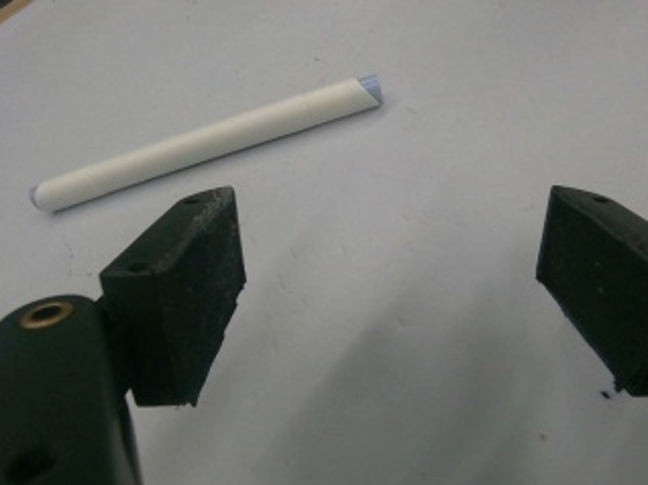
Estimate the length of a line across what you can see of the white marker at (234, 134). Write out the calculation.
Actual span ≈ 14.4 cm
Edges: (34, 199), (380, 87)
Apparent span = √((380 - 34)² + (199 - 87)²) = 364 px
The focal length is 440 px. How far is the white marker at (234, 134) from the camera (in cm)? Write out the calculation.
Distance from the camera = focal length × actual span / apparent span = 440 × 14.4 / 364 = 17.4 cm
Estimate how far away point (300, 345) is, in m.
0.126
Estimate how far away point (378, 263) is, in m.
0.135
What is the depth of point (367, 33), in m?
0.199
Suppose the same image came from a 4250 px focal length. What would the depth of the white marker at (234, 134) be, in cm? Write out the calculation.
Distance from the camera = focal length × actual span / apparent span = 4250 × 14.4 / 364 = 168.1 cm
